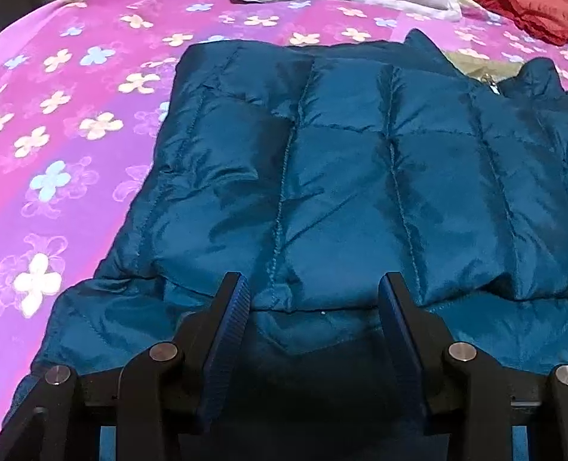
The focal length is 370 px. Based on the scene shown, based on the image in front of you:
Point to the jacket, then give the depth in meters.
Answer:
(405, 193), 0.181 meters

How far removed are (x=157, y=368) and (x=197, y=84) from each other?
18.7 cm

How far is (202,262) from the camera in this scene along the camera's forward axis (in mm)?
154

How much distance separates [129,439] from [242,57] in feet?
0.789

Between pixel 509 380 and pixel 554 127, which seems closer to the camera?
pixel 509 380

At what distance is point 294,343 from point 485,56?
463mm

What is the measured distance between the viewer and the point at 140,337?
139 mm

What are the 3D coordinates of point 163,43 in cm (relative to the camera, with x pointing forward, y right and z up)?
(38.6, -15.1, 22.1)

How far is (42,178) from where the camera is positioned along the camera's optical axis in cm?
24.2

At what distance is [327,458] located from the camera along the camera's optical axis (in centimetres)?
11.9

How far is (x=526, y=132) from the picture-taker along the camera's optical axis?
0.205 m

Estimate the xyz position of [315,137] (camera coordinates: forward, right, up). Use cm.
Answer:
(20.6, 1.8, 5.4)

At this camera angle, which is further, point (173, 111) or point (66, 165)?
point (66, 165)

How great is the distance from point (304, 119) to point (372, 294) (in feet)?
0.384

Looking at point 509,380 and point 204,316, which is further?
point 204,316

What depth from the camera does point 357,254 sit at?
0.158 m

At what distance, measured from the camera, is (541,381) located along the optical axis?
68mm

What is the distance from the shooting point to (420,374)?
0.245ft
